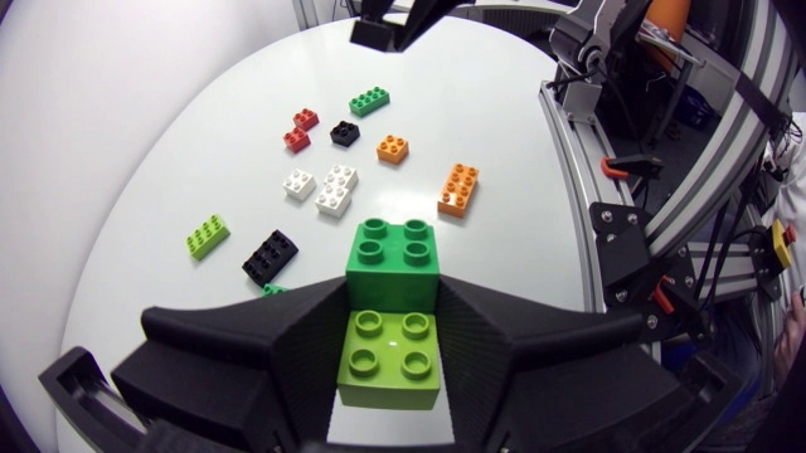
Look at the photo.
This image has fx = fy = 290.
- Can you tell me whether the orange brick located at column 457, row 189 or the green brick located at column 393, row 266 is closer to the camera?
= green brick
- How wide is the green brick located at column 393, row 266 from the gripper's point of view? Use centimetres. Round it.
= 3
